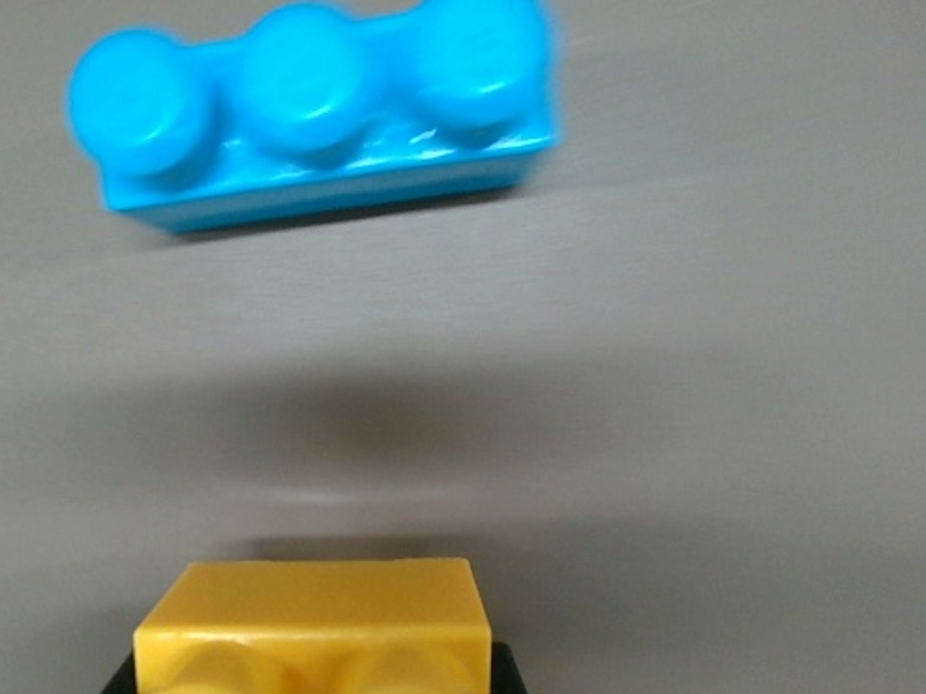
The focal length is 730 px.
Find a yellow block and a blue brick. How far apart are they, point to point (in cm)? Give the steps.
Yellow block: at (332, 679), depth: about 12.8 cm
Blue brick: at (323, 109), depth: about 13.3 cm
Difference in the image plane: about 10.3 cm
Depth difference = 13.3 - 12.8 = 0.5 cm
Total distance = sqrt(difference in the image plane^2 + depth difference^2) = sqrt(10.3^2 + 0.5^2) = 10.3 cm
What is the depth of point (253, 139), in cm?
14.3
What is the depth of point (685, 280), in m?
0.18
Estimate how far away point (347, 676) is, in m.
0.12
